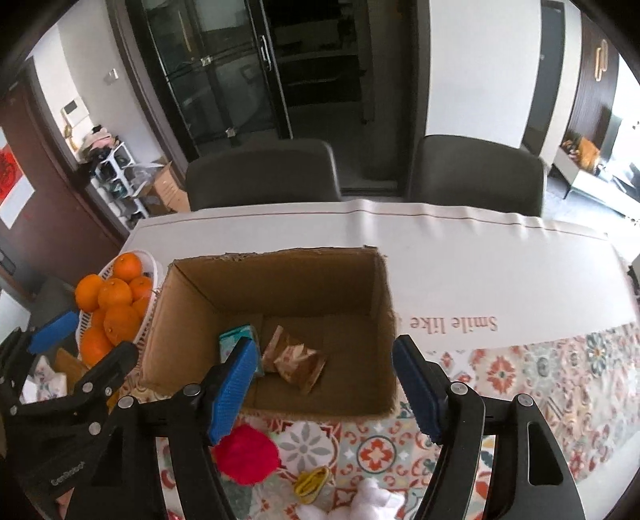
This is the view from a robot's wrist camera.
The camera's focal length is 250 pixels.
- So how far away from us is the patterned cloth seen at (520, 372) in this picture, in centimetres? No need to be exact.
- 26 centimetres
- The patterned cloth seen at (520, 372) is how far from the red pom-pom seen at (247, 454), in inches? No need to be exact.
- 15 inches
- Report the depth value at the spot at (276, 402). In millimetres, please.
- 286 millimetres
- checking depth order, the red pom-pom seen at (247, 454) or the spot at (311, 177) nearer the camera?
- The red pom-pom seen at (247, 454)
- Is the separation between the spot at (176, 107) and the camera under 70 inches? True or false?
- True
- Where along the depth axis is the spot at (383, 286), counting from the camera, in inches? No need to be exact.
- 8 inches
